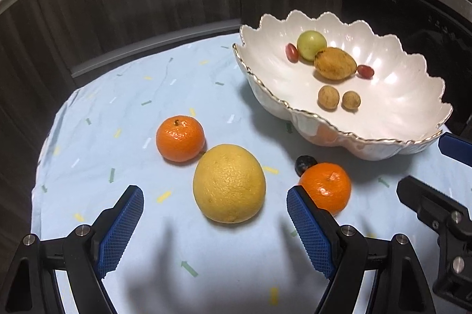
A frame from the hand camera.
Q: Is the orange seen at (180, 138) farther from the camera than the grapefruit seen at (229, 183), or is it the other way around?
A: Farther: the orange
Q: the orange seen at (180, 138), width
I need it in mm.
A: Best guess: 47 millimeters.
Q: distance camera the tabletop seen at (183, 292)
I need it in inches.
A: Estimated at 4.8 inches.
